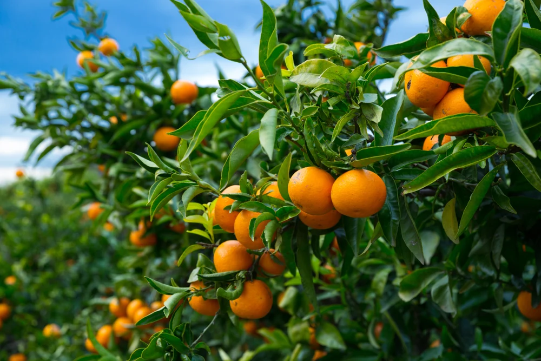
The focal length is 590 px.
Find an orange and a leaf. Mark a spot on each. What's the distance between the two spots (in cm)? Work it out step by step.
Orange: at (358, 194), depth ≈ 71.5 cm
Leaf: at (447, 126), depth ≈ 67.0 cm
Gap in the image plane ≈ 12.2 cm
Depth gap = 71.5 - 67.0 = 4.5 cm
Straight-line distance = sqrt(gap in the image plane^2 + depth gap^2) = sqrt(12.2^2 + 4.5^2) = 13.0 cm
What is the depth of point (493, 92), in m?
0.631
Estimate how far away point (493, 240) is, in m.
0.944
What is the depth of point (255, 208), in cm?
78.8
